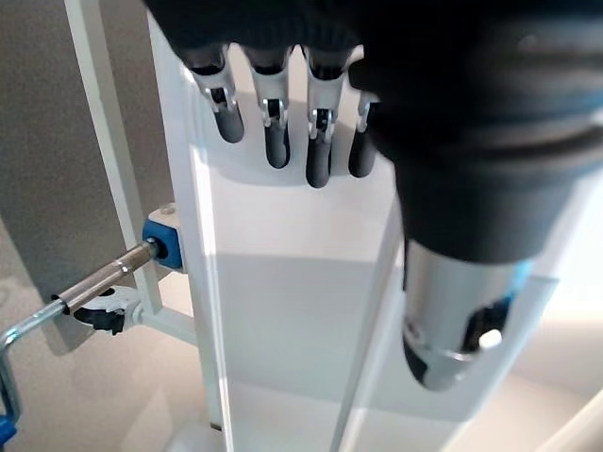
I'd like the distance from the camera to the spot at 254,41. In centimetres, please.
7.2

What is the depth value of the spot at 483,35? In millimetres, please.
42

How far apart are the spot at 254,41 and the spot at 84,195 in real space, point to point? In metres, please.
0.592

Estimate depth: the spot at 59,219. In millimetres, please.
512

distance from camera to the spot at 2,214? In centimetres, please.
44.8

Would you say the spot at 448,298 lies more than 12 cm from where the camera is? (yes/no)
No.

